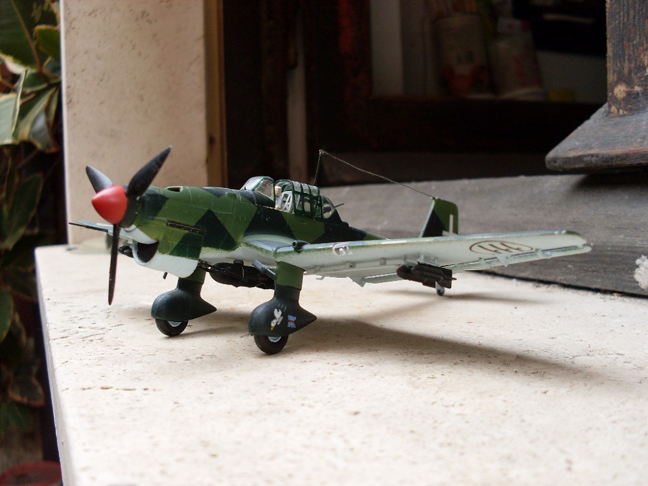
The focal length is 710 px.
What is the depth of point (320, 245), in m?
0.192
